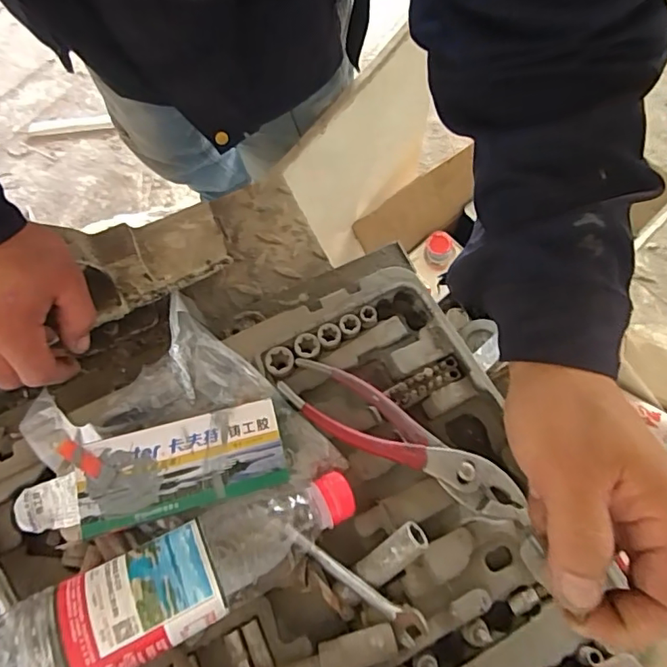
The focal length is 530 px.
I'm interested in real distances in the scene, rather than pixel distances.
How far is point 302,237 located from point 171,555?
0.319 m

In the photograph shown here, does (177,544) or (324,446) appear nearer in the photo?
(177,544)

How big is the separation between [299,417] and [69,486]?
0.178 metres

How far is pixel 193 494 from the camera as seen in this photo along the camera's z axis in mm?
385

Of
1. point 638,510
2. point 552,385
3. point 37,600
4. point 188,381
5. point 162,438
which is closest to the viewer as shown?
point 638,510

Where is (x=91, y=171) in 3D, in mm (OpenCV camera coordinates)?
(-728, -490, 1505)

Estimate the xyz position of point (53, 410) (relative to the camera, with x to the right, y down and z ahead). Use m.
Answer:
(-0.230, 0.060, 0.437)

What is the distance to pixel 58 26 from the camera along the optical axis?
0.430 m

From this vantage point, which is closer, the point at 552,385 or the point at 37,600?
the point at 552,385

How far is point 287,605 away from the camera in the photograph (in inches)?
16.06

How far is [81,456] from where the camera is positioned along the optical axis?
37.9 centimetres

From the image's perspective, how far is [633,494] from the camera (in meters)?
0.258

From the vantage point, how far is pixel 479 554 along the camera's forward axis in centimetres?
41.3

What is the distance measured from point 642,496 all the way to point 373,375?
240 millimetres

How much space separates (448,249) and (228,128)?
525 millimetres

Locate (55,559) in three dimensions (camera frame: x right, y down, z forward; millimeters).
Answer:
(-213, 168, 424)

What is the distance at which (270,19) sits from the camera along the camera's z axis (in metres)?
0.417

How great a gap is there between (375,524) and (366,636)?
6.8cm

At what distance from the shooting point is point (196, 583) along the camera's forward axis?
338mm

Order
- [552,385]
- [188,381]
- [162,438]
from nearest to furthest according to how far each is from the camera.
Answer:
[552,385] < [162,438] < [188,381]

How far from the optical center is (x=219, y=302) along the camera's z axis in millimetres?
522

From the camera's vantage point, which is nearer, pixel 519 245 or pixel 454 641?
pixel 519 245

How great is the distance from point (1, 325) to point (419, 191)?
791 mm
